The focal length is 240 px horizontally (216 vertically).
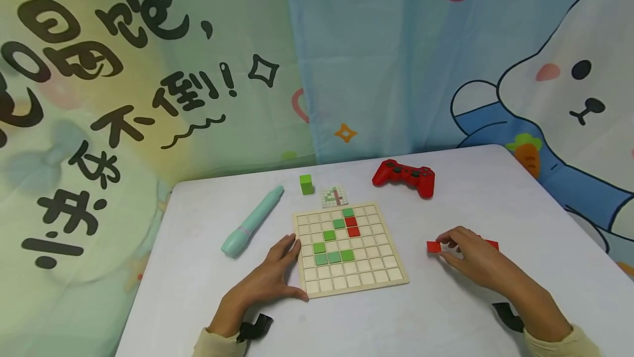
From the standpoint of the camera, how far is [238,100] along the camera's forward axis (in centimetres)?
58.5

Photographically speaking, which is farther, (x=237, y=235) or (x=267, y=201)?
(x=267, y=201)

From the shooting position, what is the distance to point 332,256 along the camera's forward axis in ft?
1.782

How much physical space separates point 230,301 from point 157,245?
11.44 inches

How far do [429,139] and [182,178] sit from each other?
0.758m

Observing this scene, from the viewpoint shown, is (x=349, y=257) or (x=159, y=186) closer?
(x=349, y=257)

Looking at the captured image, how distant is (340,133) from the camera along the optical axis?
0.682 m

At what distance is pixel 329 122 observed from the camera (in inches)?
25.71

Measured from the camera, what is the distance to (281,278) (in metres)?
0.485

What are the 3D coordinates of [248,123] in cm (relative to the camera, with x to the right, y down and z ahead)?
(-15.7, -16.1, 63.8)

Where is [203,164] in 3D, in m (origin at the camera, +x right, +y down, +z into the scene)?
(-0.310, -0.048, 0.720)

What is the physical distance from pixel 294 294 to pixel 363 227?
0.226 m

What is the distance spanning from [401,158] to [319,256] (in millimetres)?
376

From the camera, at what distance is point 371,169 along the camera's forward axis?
0.731 meters

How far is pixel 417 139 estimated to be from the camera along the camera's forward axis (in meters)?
0.755

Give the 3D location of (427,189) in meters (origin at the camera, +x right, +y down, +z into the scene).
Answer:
(0.301, 0.029, 0.619)

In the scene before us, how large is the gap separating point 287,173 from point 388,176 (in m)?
0.292

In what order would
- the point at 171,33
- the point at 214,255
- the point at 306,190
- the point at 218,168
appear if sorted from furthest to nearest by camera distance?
1. the point at 218,168
2. the point at 306,190
3. the point at 214,255
4. the point at 171,33

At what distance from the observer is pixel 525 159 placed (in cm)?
67.1

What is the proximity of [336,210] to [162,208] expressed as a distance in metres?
0.468

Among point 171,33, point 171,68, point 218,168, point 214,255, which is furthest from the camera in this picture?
point 218,168

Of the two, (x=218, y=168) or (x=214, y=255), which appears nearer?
(x=214, y=255)

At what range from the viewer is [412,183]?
0.634 m
